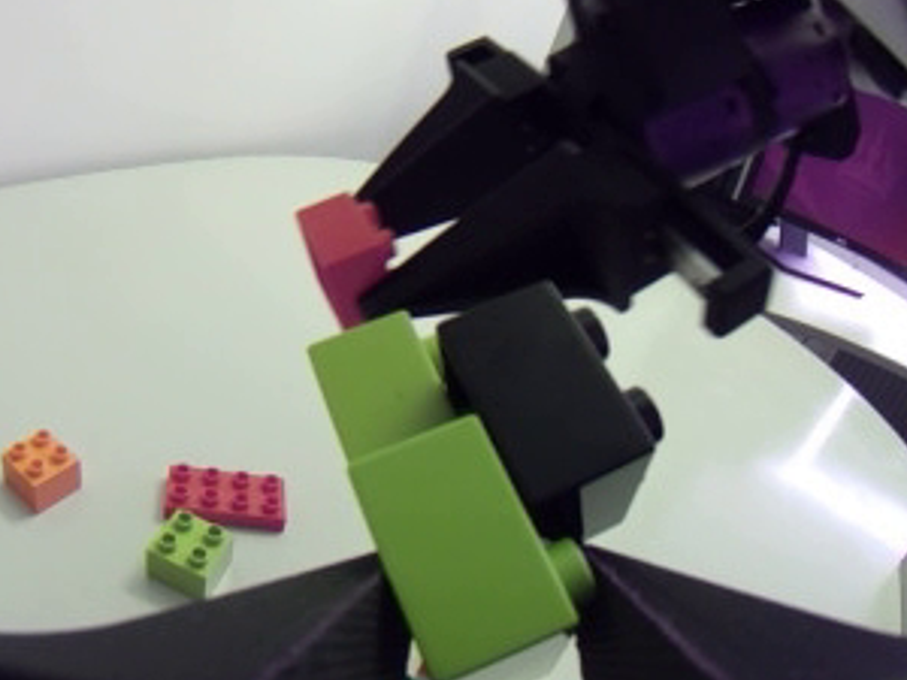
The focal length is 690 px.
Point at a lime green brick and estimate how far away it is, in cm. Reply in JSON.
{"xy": [442, 515], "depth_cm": 8.9}
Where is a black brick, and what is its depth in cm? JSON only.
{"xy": [545, 403], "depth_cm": 9.9}
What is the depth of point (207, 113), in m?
0.750
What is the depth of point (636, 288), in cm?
21.1
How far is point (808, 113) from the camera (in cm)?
22.4
